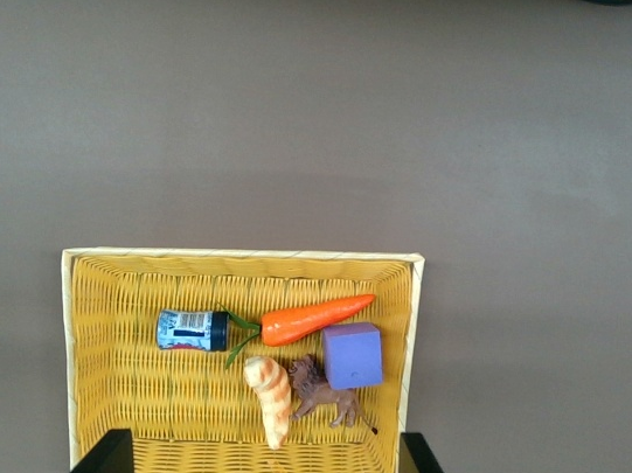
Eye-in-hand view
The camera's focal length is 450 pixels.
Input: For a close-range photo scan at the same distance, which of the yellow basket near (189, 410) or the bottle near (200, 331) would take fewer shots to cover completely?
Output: The bottle
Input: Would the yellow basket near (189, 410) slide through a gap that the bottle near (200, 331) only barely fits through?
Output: No
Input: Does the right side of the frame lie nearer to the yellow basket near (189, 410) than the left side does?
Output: No
